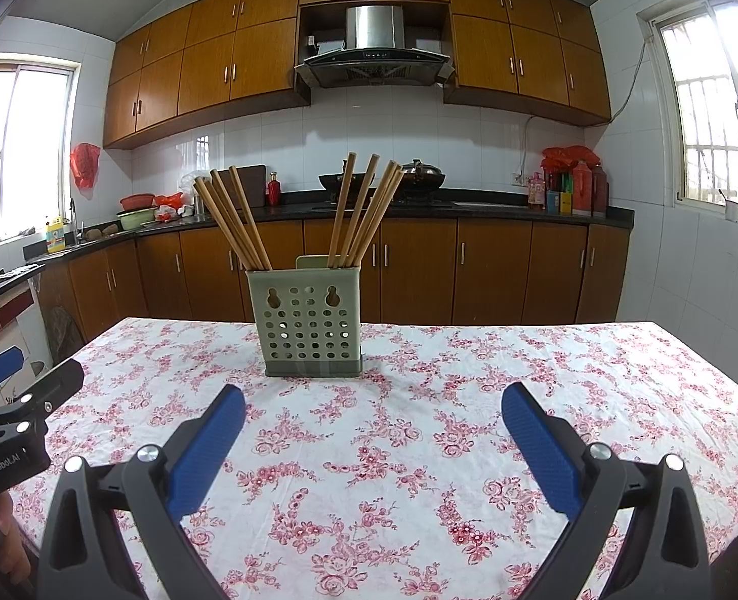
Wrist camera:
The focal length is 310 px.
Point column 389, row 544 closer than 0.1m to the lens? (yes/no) No
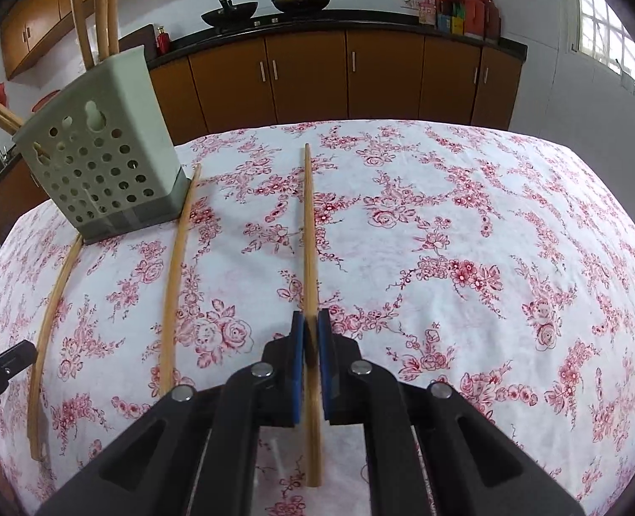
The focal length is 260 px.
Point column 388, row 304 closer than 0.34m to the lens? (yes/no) Yes
